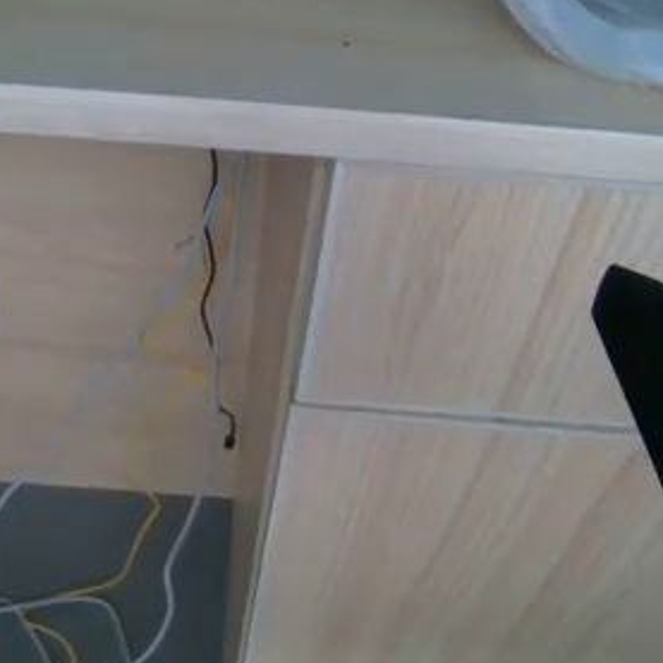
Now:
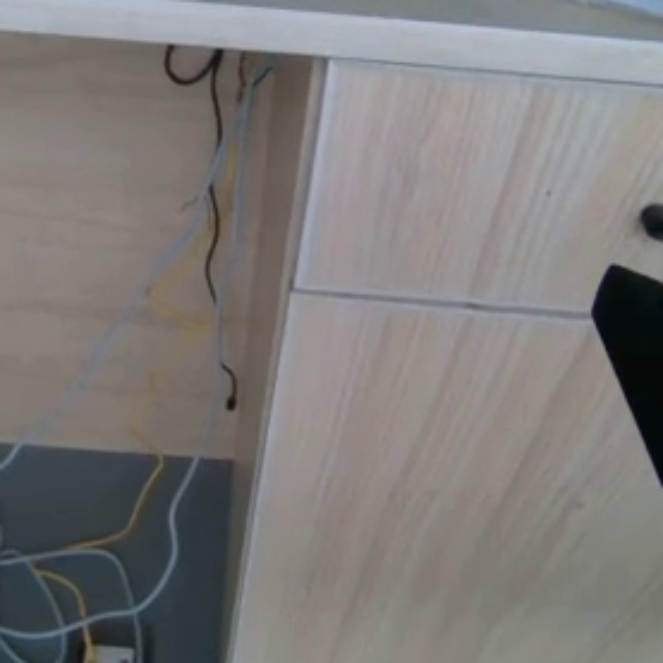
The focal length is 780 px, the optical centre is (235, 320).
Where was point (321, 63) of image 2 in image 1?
[327, 162]
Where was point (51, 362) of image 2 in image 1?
[43, 401]
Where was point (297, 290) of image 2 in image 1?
[299, 403]
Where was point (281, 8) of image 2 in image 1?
[278, 99]
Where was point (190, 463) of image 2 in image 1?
[190, 505]
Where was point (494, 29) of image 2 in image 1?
[537, 126]
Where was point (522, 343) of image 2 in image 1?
[558, 458]
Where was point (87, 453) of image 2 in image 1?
[81, 493]
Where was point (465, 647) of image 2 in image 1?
out of view
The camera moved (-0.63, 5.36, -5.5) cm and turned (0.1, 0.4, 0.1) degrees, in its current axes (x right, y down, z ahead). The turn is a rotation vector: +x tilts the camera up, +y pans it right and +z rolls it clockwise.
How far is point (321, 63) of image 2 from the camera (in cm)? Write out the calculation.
In image 1: (327, 162)
Lens distortion: small
Corrected for the turn = (327, 162) rotated by (-0.1, -0.4, -0.1) degrees = (321, 163)
Shift in y = 163 - 63 = 100 px
Pixels from centre = 163 - 320 = -157 px
Depth = (focal length × move down - pixels from centre × move ahead) / shift = (780 × 5.36 - (-157) × (-5.5)) / 100 = (4180.8 - 863.5) / 100 = 3317.3 / 100 = 33.2 cm
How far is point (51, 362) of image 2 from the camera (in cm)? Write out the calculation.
In image 1: (43, 401)
Lens distortion: small
Corrected for the turn = (43, 401) rotated by (-0.1, -0.4, -0.1) degrees = (37, 403)
Shift in y = 403 - 362 = 41 px
Pixels from centre = 403 - 320 = 83 px
Depth = (focal length × move down - pixels from centre × move ahead) / shift = (780 × 5.36 - 83 × (-5.5)) / 41 = (4180.8 - (-456.5)) / 41 = 4637.3 / 41 = 113.1 cm
